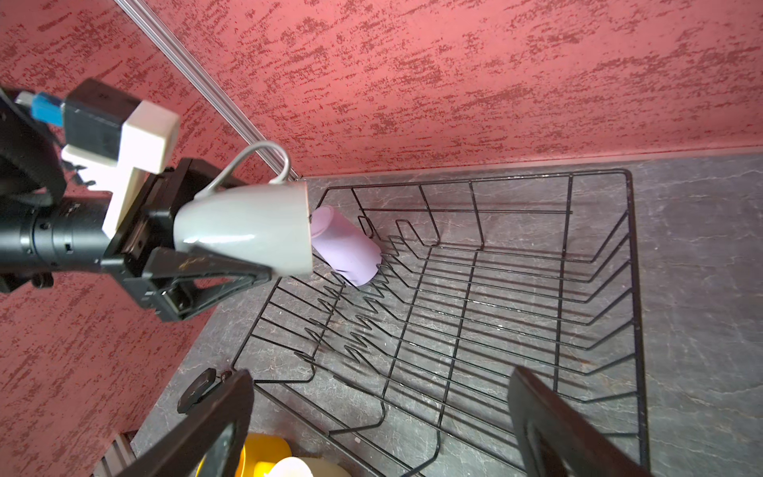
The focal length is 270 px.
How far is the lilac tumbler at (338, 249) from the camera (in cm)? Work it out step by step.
Real size: about 7.2 cm
Endpoints: (327, 262), (358, 227)
Size in the image = sqrt((358 - 327)^2 + (262 - 227)^2) = 47 px
Distance = focal length * real size / size in the image = 270 * 7.2 / 47 = 41.4 cm
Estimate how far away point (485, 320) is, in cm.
37.6
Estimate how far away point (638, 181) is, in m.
0.381
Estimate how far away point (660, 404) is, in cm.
26.2
